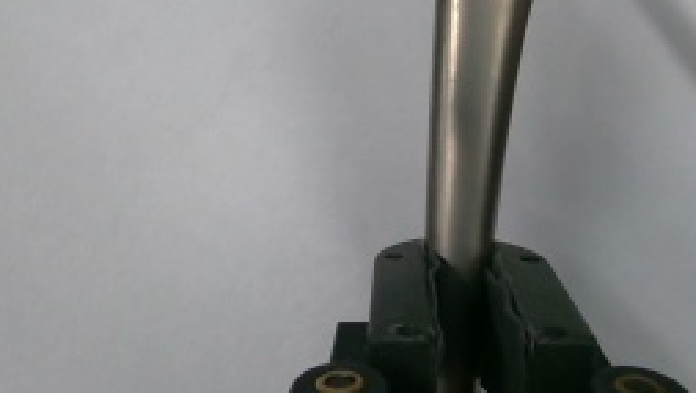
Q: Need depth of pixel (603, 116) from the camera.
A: The camera is 14.1 cm from pixel (603, 116).
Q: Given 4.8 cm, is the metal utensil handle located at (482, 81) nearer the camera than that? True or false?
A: False
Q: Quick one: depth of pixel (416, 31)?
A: Approximately 14.8 cm.
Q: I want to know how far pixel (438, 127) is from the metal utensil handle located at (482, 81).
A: Roughly 0.9 cm in a straight line.
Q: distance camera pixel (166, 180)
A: 14.8 cm.
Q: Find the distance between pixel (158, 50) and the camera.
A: It's about 15.3 cm away.
